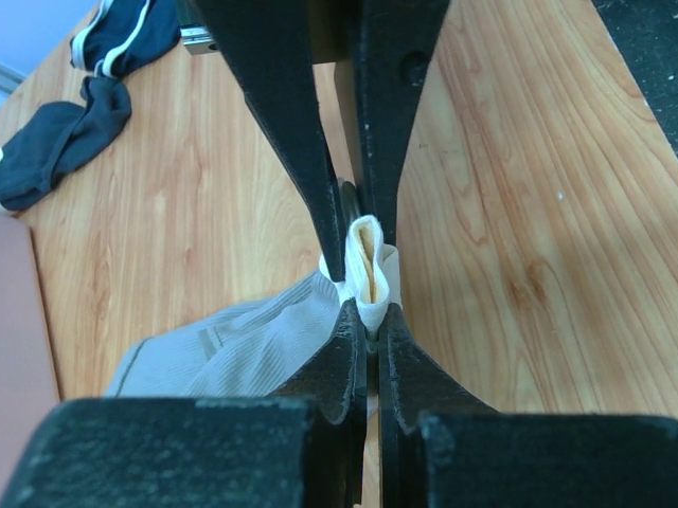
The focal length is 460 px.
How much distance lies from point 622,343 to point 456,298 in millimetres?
62

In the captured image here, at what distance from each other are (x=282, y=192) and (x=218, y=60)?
15.4cm

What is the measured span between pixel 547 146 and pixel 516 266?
51mm

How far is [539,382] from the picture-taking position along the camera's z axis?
154 mm

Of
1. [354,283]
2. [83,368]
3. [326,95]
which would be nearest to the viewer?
[354,283]

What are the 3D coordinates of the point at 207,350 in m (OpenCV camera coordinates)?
(-0.071, 0.053, 0.256)

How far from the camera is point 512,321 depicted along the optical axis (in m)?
0.166

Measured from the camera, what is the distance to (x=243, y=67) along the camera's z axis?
0.333 ft

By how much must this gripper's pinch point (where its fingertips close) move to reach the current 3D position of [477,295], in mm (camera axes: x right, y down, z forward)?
(43, -2, 29)

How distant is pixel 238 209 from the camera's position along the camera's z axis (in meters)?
0.289

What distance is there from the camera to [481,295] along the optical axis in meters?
0.176

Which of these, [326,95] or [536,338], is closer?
[536,338]

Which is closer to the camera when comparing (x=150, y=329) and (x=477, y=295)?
(x=477, y=295)

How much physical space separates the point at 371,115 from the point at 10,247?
0.438 meters

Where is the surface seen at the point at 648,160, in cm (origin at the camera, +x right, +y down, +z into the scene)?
(11.0, -3.3, 15.2)

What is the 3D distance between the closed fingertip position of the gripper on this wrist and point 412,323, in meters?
0.048

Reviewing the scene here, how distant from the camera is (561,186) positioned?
0.553 feet

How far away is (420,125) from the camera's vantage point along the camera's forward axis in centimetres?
22.0

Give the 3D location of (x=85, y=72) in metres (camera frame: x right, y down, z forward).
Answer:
(-0.278, -0.200, 0.529)

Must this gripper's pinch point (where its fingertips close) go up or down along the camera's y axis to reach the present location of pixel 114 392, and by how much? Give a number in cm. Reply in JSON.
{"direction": "down", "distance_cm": 6.4}

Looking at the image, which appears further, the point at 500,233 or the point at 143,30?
the point at 143,30

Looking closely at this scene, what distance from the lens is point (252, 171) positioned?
0.291 meters

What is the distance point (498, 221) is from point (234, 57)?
0.402 feet

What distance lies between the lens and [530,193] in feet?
0.577

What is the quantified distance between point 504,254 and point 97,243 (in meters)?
0.338

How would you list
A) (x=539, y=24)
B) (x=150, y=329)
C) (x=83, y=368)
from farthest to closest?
(x=83, y=368) > (x=150, y=329) > (x=539, y=24)

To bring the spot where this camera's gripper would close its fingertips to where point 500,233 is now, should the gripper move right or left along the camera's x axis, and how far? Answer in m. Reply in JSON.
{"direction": "right", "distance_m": 0.053}
